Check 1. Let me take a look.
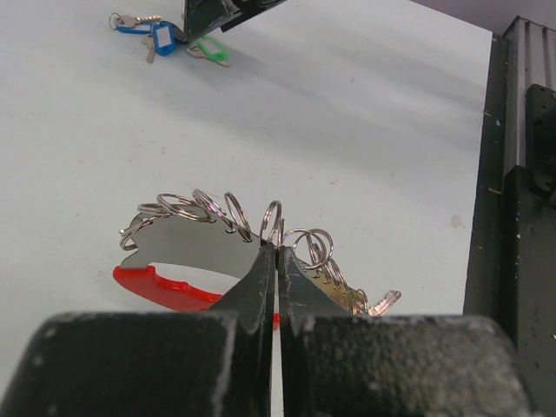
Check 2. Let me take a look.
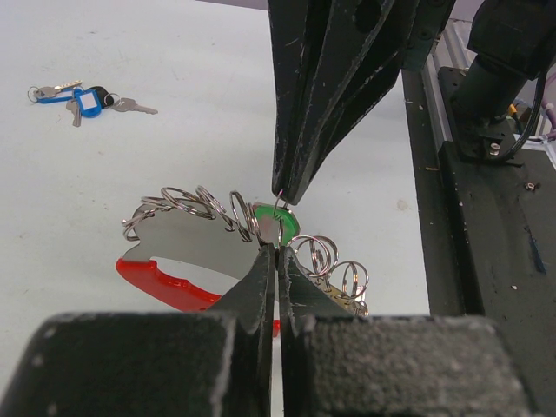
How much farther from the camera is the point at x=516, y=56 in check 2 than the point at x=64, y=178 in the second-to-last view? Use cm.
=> 6.7 centimetres.
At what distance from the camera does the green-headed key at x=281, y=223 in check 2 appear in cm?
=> Approximately 15.8 centimetres.
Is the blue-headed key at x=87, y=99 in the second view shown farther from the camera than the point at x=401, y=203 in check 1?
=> Yes.
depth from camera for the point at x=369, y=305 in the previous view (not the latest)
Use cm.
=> Approximately 25.9 centimetres.
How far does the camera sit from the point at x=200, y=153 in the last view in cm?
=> Approximately 36.1 centimetres.
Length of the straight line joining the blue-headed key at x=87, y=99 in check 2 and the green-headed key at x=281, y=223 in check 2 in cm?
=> Approximately 35.2 centimetres.
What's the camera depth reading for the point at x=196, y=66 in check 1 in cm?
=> Approximately 37.6 centimetres.
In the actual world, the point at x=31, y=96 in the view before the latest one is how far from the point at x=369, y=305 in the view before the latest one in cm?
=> Approximately 35.4 centimetres.
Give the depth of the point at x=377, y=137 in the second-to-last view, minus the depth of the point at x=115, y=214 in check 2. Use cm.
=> 5.9 centimetres.
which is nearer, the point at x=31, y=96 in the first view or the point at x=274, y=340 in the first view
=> The point at x=274, y=340 in the first view.
